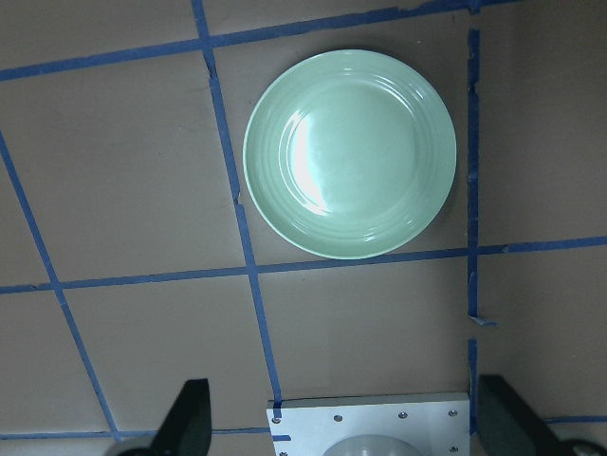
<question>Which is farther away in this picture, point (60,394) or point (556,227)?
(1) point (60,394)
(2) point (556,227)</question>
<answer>1</answer>
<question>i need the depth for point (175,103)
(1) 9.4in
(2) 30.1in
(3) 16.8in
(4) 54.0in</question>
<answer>3</answer>
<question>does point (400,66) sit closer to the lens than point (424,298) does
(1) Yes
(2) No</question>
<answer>1</answer>
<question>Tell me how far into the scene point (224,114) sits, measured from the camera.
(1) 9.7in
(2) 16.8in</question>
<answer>2</answer>
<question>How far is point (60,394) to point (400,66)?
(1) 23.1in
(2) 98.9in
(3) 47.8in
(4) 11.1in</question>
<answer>1</answer>
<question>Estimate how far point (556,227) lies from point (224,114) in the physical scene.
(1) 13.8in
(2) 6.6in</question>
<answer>1</answer>
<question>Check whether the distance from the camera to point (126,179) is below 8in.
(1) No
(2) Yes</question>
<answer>1</answer>
